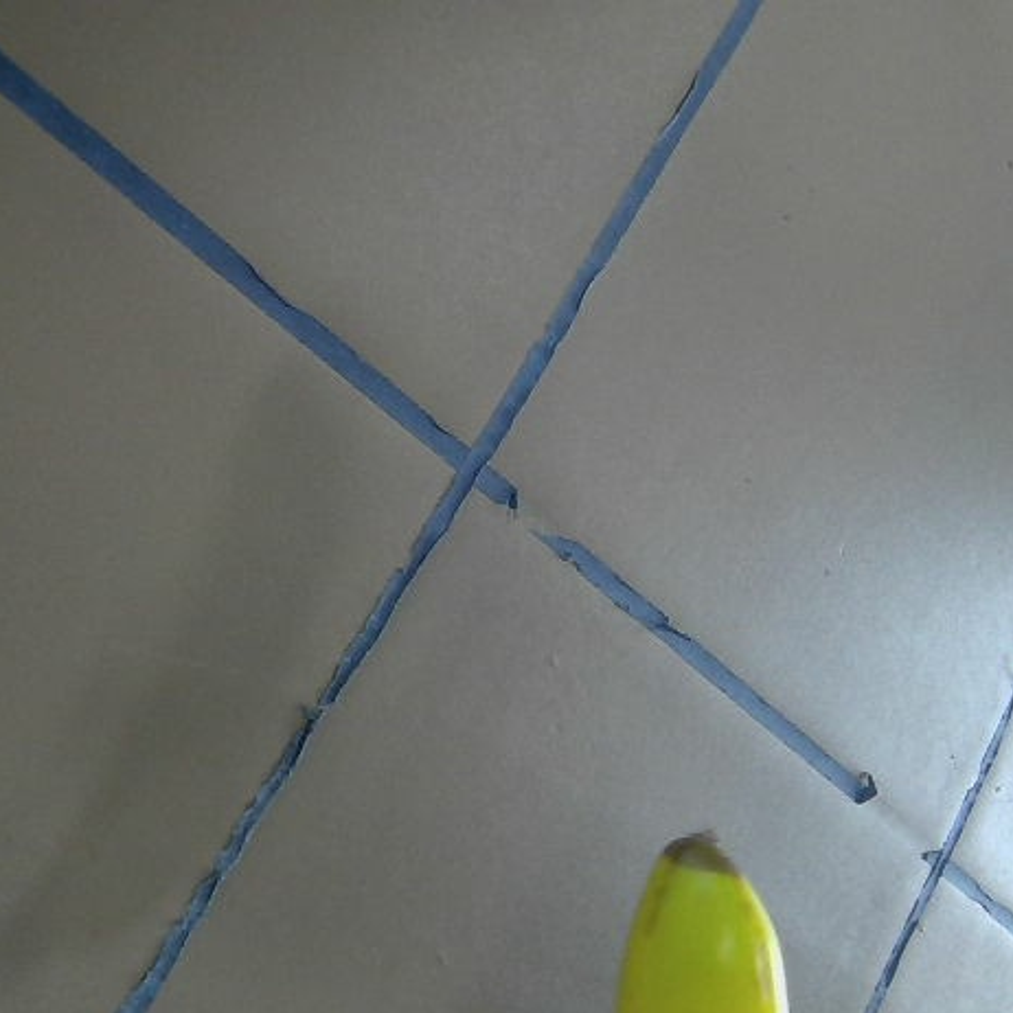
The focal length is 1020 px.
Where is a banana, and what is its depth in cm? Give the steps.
Location: (702, 970)
Opposite edges: (628, 942), (777, 942)
Apparent span = 777 − 628 = 149 px
True span ≈ 4.4 cm
Depth = focal length × true span ÷ apparent span = 1020 × 4.4 ÷ 149 = 30.1 cm
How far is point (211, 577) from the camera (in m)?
0.34
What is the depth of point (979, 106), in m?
0.52
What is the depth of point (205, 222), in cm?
32.4
